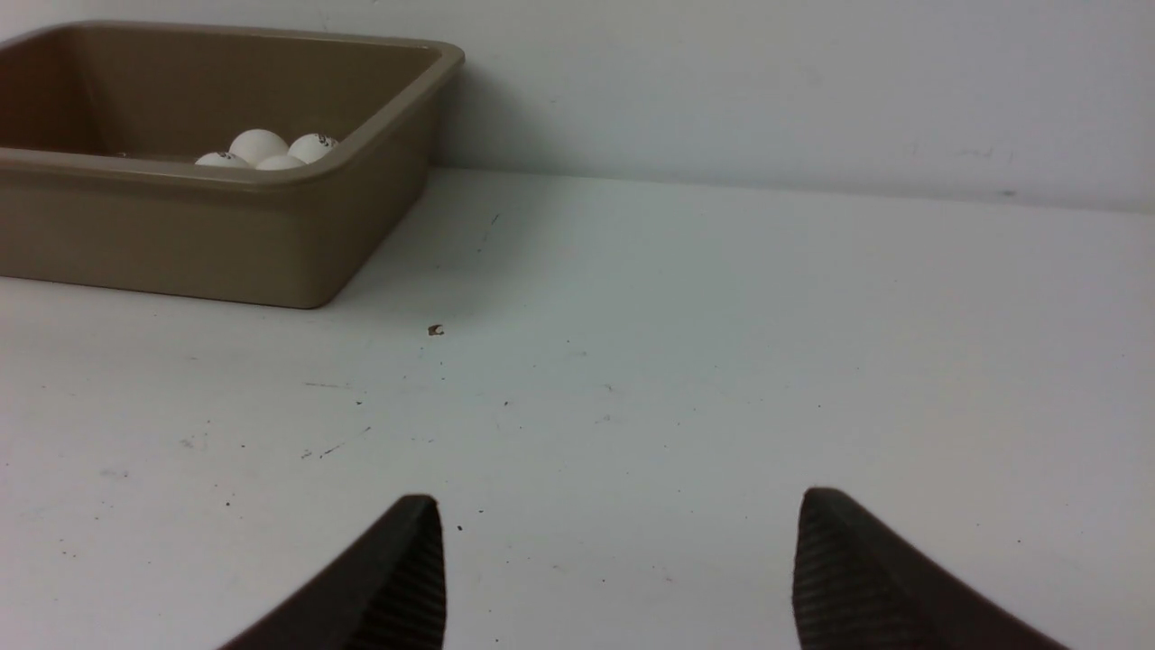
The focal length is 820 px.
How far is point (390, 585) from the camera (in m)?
0.091
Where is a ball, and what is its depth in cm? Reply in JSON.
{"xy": [258, 143], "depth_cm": 53.6}
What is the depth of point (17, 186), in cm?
40.2
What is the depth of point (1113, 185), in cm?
56.2
